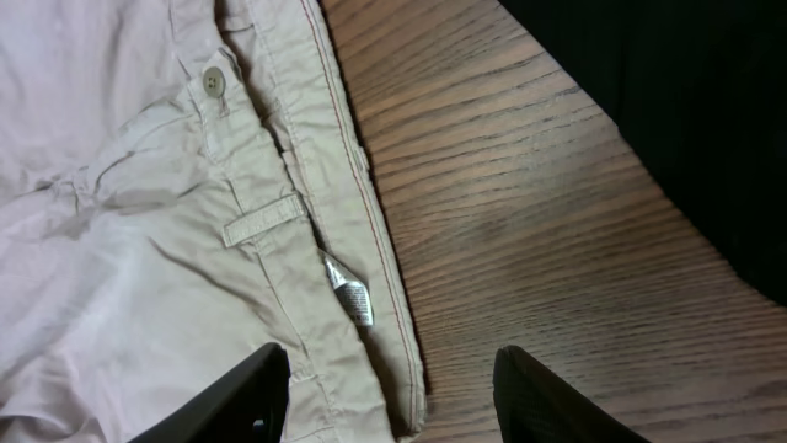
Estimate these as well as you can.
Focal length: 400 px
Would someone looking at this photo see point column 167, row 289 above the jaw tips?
Yes
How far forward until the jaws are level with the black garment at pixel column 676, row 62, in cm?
~8.1 cm
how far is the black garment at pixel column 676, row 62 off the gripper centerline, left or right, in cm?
Right 10.3 cm
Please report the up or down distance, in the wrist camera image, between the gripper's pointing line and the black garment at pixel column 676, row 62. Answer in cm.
Up 6.4 cm
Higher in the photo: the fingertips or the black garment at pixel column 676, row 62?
The black garment at pixel column 676, row 62
